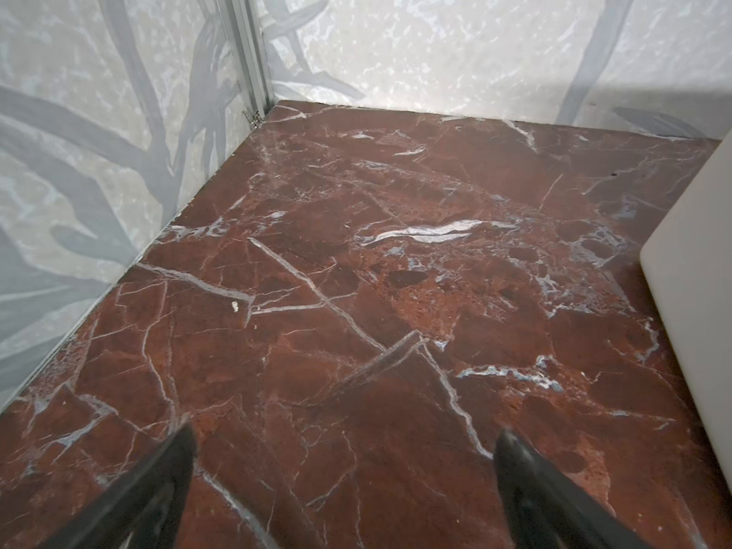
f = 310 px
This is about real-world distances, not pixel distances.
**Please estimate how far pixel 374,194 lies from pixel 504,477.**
Measured point to point, pixel 374,194 and pixel 504,477 are 22.6 centimetres apart.

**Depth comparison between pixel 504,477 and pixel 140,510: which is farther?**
Of the pair pixel 504,477 and pixel 140,510, the one farther out is pixel 504,477.

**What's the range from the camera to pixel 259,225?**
The distance between the lens and pixel 259,225 is 25.5 centimetres.

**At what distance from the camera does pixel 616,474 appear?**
The z-distance from the camera to pixel 616,474 is 15.4 centimetres.

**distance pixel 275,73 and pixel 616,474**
Measured in 3D, the distance from pixel 275,73 to pixel 616,474 is 49.6 centimetres.

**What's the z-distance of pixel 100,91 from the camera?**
From the viewpoint of this photo, pixel 100,91 is 24.0 centimetres away.

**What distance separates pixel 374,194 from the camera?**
Along the camera's viewing axis, pixel 374,194 is 28.0 centimetres out.

